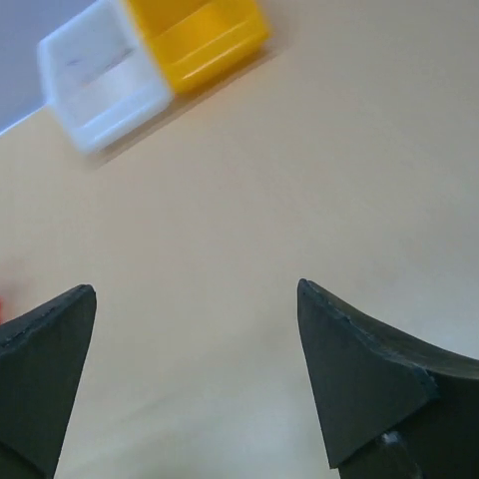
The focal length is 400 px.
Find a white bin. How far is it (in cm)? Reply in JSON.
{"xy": [105, 87], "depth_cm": 53.5}
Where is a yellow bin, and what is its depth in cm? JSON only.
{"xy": [194, 37], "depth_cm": 50.5}
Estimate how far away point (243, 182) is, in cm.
36.7
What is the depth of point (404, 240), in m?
0.281
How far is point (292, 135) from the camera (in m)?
0.369
